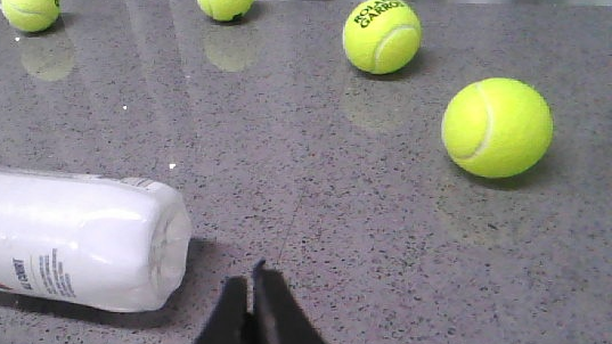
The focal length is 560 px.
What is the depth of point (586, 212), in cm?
34.3
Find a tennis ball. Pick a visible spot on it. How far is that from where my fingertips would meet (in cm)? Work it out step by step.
Where the fingertips would meet: at (255, 315), depth ~ 11.7 cm
Tennis ball: at (496, 121), depth ~ 34.7 cm
Ahead = object depth - fingertip depth = 34.7 - 11.7 = 23.0 cm
Right of the fingertips ~ 15.0 cm
Down from the fingertips ~ -5.8 cm
Straight-line distance = sqrt(ahead**2 + right**2 + down**2) = sqrt(23.0**2 + 15.0**2 + (-5.8)**2) = 28.1 cm
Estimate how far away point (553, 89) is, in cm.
45.7
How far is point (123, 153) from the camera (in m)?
0.448
